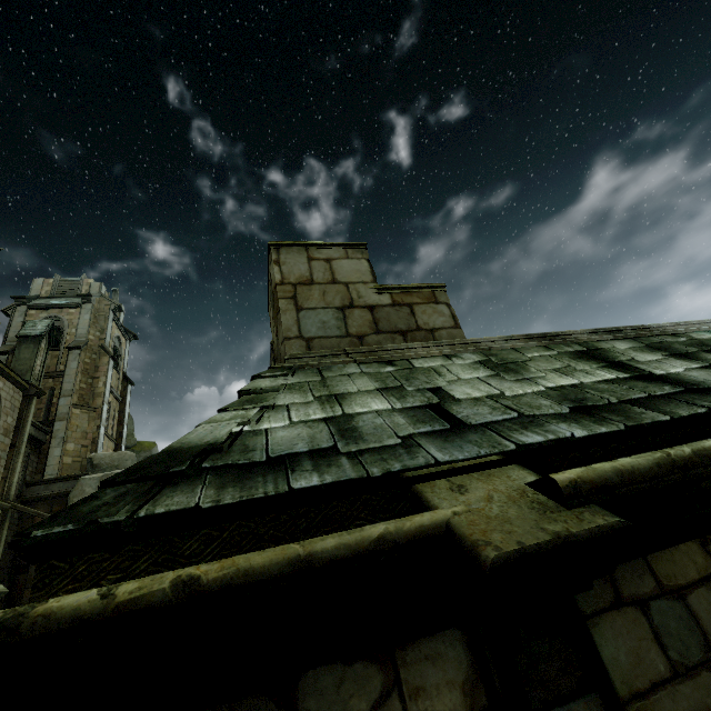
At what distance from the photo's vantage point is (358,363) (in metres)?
3.46

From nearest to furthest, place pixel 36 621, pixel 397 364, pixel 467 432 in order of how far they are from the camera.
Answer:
pixel 36 621
pixel 467 432
pixel 397 364

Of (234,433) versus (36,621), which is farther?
(234,433)

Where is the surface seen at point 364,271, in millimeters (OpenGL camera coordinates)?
(124, 1105, -4684)

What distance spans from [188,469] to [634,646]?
2.25 metres

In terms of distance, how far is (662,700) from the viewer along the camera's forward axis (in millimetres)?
1491

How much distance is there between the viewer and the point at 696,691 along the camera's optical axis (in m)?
1.53

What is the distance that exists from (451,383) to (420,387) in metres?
0.31

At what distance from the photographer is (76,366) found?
80.1ft

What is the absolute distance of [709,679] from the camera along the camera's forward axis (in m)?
1.57

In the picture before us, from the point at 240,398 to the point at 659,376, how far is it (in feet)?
12.7

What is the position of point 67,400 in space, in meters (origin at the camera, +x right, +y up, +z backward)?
(-18.77, -2.93, -23.14)

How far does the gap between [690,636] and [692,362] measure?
317 cm

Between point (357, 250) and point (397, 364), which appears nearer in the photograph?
point (397, 364)

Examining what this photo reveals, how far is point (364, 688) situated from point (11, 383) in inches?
1018

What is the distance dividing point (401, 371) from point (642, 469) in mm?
1921

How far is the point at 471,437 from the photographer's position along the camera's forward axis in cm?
226

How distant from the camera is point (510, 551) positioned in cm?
135

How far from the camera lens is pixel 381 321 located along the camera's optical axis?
14.1 ft

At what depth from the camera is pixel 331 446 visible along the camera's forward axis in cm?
218

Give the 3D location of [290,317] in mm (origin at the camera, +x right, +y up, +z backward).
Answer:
(-741, 437, -4051)

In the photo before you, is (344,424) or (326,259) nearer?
(344,424)

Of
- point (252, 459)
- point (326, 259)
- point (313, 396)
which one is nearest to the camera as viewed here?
point (252, 459)
